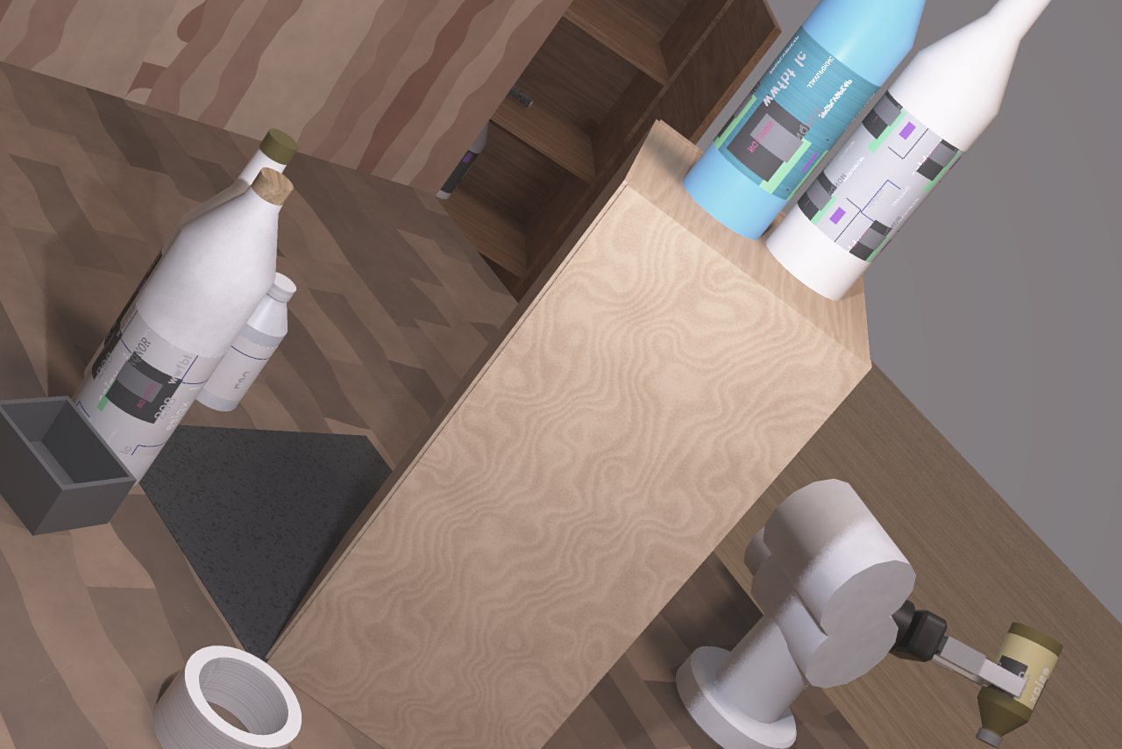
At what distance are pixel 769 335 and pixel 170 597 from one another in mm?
542

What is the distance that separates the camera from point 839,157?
123.5cm

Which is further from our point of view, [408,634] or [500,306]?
[500,306]

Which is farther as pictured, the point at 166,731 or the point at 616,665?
the point at 616,665

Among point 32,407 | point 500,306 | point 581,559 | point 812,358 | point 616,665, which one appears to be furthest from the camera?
point 500,306

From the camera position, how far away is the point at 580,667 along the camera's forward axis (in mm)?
1288

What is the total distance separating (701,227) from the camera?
1188 millimetres

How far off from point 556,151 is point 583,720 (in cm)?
165.1

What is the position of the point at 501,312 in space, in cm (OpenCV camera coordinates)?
(-8.4, -8.7, 227.8)

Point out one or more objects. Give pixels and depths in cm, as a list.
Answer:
- bin (66, 458): 136.7 cm
- bottle (184, 322): 131.6 cm

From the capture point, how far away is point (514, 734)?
4.324ft

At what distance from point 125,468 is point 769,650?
0.705 m

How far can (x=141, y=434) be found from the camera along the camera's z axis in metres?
1.366

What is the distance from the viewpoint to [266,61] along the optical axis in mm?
2142

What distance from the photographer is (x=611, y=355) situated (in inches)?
47.11

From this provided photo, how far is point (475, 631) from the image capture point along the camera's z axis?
1.292m

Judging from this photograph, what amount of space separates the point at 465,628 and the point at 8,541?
0.364 meters

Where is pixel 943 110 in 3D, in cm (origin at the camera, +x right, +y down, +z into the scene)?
(28.2, -19.5, 118.6)
